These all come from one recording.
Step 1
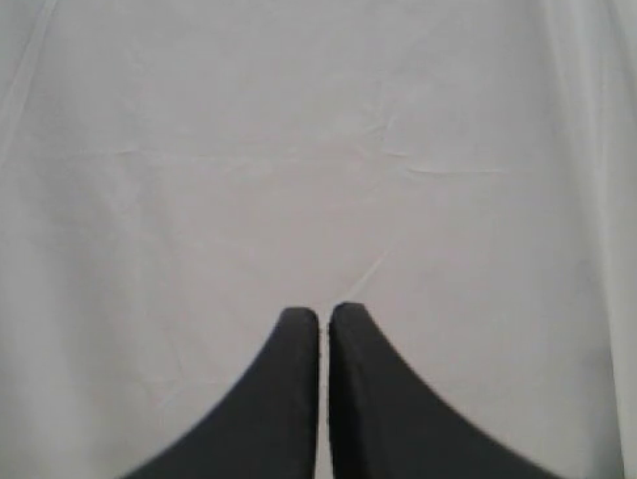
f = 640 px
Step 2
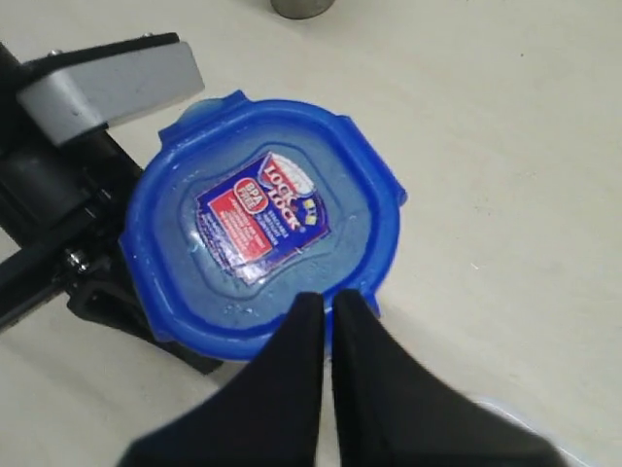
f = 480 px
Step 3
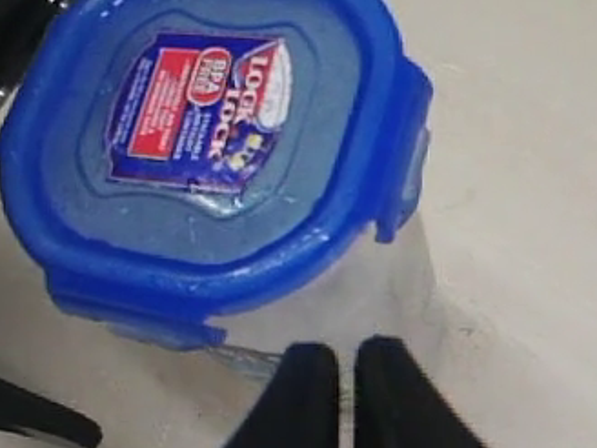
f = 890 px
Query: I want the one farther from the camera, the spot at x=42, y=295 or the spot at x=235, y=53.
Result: spot at x=42, y=295
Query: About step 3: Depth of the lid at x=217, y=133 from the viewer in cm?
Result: 15.5
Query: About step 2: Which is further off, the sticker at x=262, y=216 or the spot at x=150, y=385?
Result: spot at x=150, y=385
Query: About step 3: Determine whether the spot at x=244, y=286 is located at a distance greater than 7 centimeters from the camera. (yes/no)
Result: yes
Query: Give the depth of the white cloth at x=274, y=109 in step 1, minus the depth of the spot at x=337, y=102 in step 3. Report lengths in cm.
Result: 59.8
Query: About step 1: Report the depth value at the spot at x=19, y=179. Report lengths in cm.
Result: 74.5
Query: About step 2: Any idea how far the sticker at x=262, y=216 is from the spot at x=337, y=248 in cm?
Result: 2.4
